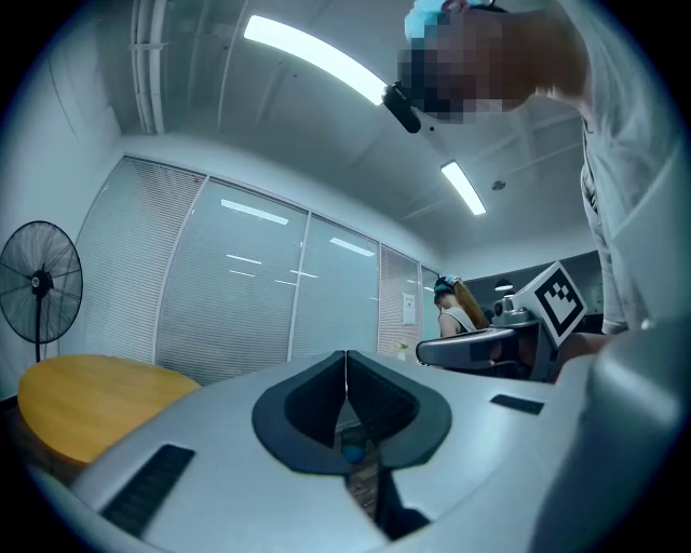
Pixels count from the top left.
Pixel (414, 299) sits 2.5 m from the camera.
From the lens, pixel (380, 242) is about 2.2 m away.
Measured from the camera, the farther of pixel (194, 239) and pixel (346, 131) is pixel (346, 131).
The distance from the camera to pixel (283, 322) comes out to 1.3 m.
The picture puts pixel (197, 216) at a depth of 1.0 m.
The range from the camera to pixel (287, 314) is 1.4 m.
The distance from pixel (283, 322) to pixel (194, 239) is 1.0 m.
